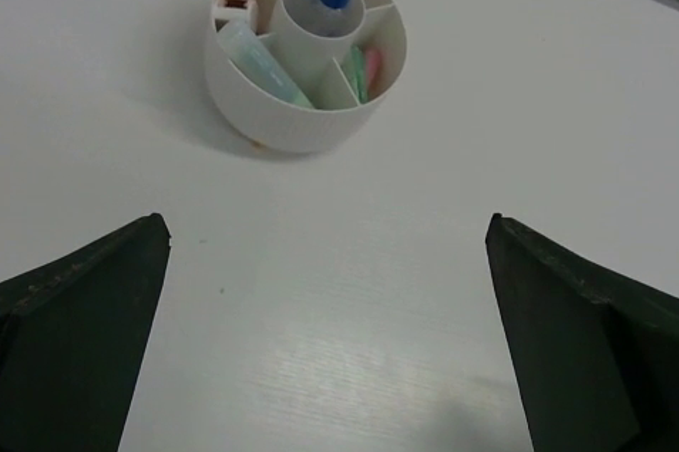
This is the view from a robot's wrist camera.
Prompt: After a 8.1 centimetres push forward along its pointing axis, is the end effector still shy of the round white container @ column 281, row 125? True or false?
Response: true

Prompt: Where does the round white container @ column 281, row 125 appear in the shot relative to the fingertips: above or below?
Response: above

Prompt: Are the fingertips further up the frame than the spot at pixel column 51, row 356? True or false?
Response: true

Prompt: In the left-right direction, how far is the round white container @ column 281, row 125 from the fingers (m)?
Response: 0.042 metres to the left

